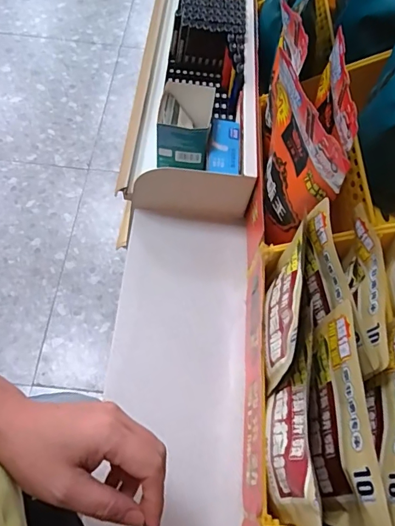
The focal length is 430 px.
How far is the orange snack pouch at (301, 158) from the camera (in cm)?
44.7
